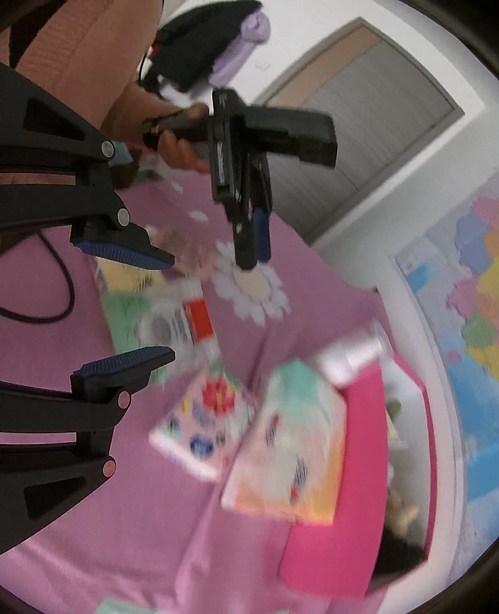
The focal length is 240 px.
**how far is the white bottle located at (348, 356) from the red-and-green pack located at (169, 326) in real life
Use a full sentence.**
Measured point to point, the red-and-green pack located at (169, 326) and the white bottle located at (348, 356) are 15.9 centimeters apart.

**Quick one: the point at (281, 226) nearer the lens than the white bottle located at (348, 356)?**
No

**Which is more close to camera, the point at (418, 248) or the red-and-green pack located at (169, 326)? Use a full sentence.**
Of the point at (418, 248) and the red-and-green pack located at (169, 326), nearest the camera position is the red-and-green pack located at (169, 326).

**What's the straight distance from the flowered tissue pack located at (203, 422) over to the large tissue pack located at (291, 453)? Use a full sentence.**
Taking depth into account, the flowered tissue pack located at (203, 422) and the large tissue pack located at (291, 453) are 6.1 centimeters apart.

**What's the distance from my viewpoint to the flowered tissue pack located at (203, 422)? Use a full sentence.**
The photo places the flowered tissue pack located at (203, 422) at a depth of 13.5 centimeters.

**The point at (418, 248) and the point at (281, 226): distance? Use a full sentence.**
As the crow flies, the point at (418, 248) to the point at (281, 226) is 50.2 centimeters.

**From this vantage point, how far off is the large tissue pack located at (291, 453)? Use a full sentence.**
The large tissue pack located at (291, 453) has a depth from the camera of 12.8 centimeters.

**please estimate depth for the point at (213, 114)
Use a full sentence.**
Measured from the camera, the point at (213, 114) is 14.2 centimeters away.

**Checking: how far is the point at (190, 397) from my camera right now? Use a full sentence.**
From where the picture was taken, the point at (190, 397) is about 13.9 centimeters away.

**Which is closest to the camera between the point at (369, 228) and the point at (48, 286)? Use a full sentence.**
Between the point at (369, 228) and the point at (48, 286), the one that comes first in depth is the point at (48, 286).

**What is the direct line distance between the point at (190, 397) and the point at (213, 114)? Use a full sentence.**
The real-world distance between the point at (190, 397) and the point at (213, 114) is approximately 21.2 centimeters.

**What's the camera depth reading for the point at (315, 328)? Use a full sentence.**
The estimated depth of the point at (315, 328) from the camera is 33.6 centimeters.

